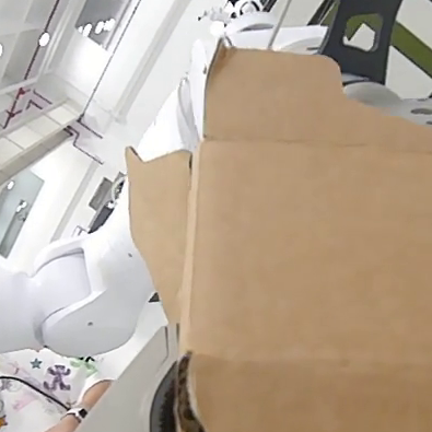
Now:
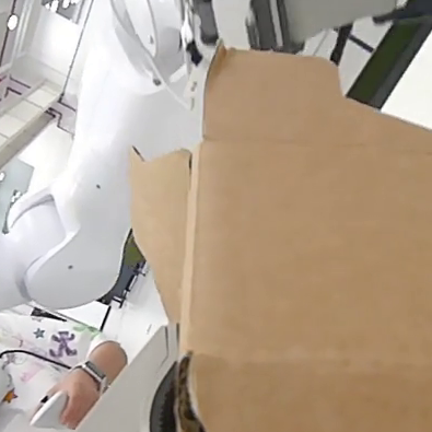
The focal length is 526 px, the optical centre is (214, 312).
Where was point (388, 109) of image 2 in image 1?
hidden
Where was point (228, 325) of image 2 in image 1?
moved
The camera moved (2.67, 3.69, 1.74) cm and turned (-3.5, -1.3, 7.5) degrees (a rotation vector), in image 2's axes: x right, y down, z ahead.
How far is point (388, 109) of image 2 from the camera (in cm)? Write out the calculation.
Same point in image 1: hidden, so can't triangulate
Depth by eye ≈ 54.8 cm
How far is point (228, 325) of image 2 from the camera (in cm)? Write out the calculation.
Same point in image 1: it moved, so can't triangulate
Depth by eye ≈ 7.8 cm
